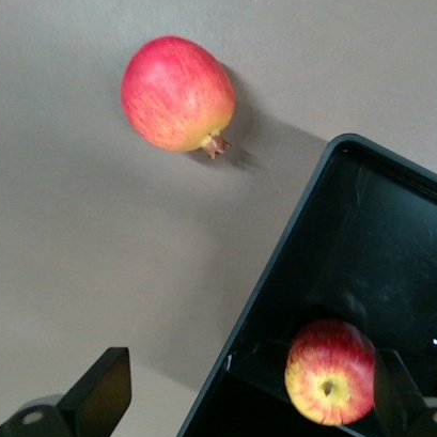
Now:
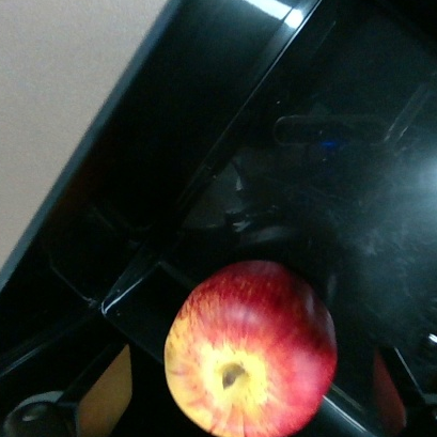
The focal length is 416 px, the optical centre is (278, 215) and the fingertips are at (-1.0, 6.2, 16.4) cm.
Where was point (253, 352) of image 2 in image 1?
[338, 373]
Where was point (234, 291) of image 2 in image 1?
[320, 342]
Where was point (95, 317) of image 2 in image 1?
[224, 374]
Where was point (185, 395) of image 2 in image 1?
[305, 405]
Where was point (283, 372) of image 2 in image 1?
[356, 380]
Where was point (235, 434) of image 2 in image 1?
[336, 420]
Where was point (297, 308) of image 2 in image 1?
[355, 344]
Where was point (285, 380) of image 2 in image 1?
[358, 385]
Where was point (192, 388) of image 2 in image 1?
[309, 400]
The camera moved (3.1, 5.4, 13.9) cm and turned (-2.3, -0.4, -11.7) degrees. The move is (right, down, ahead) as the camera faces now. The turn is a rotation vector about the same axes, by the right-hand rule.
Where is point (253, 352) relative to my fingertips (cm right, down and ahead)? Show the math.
In image 1: (338, 373)
Lens distortion: small
With the camera's turn undone = (338, 373) rotated by (2.3, 0.4, 11.7) degrees = (309, 363)
Disparity in x = 309 − 253 = 56 px
Pixels from centre = 309 − 278 = 31 px
Depth = (focal length × move right − pixels from centre × move ahead) ÷ disparity = (416 × 3.1 − 31 × 13.9) ÷ 56 = (1289.6 − 430.9) ÷ 56 = 858.7 ÷ 56 = 15.3 cm
Right of the camera = (x − centre x) × depth ÷ focal length = (253 − 278) × 15.3 ÷ 416 = -0.9 cm
Down from the camera = (y − centre y) × depth ÷ focal length = (352 − 215) × 15.3 ÷ 416 = 5.0 cm
Offset = (right, down, depth) − fingertips = (-0.9, 5.0, 15.3) − (-1.0, 6.2, 16.4) = (0.1, -1.2, -1.1) cm
Between the fingers? maybe
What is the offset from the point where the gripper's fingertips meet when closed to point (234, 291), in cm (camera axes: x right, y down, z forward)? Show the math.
In image 1: (320, 342)
Lens distortion: small
With the camera's turn undone = (320, 342) rotated by (2.3, 0.4, 11.7) degrees = (298, 330)
Disparity in x = 298 − 234 = 64 px
Pixels from centre = 298 − 278 = 20 px
Depth = (focal length × move right − pixels from centre × move ahead) ÷ disparity = (416 × 3.1 − 20 × 13.9) ÷ 64 = (1289.6 − 278) ÷ 64 = 1011.6 ÷ 64 = 15.8 cm
Right of the camera = (x − centre x) × depth ÷ focal length = (234 − 278) × 15.8 ÷ 416 = -1.7 cm
Down from the camera = (y − centre y) × depth ÷ focal length = (291 − 215) × 15.8 ÷ 416 = 2.9 cm
Offset = (right, down, depth) − fingertips = (-1.7, 2.9, 15.8) − (-1.0, 6.2, 16.4) = (-0.7, -3.3, -0.6) cm
Between the fingers? no
